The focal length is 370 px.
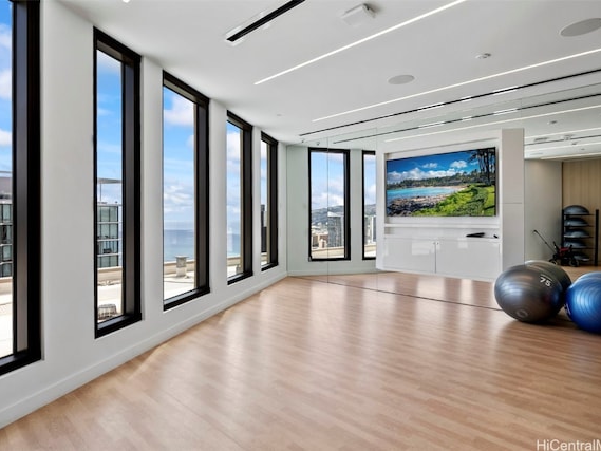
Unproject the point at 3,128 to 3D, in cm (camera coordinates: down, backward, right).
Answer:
(-76, -276, -232)

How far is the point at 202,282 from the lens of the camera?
5442 mm

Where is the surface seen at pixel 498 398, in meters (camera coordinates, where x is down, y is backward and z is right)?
(1.38, -2.98, 1.57)

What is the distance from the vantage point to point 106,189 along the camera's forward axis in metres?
3.69

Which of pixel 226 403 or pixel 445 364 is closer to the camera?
pixel 226 403

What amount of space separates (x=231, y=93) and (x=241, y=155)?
1.96 metres

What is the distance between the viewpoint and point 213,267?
18.2ft

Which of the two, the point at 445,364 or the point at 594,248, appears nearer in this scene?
the point at 445,364

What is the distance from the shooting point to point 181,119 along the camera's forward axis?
16.8 ft

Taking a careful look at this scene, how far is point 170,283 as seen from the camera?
4851mm

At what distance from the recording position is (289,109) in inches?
236

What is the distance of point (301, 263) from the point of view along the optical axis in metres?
8.95

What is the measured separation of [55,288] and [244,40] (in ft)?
9.33

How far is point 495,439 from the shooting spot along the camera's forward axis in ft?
7.98

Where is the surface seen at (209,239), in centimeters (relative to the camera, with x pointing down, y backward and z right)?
(21, -550, -138)

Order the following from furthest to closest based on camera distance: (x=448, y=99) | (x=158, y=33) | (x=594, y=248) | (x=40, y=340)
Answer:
1. (x=594, y=248)
2. (x=448, y=99)
3. (x=158, y=33)
4. (x=40, y=340)

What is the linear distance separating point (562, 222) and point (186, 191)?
23.5ft

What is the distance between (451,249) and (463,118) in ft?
7.15

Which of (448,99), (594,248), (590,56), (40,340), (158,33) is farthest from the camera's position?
(594,248)

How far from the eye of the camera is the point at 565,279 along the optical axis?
17.0 ft

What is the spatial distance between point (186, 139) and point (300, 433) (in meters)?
4.14

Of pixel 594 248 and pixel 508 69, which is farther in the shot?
pixel 594 248

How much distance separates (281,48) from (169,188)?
2.23 meters
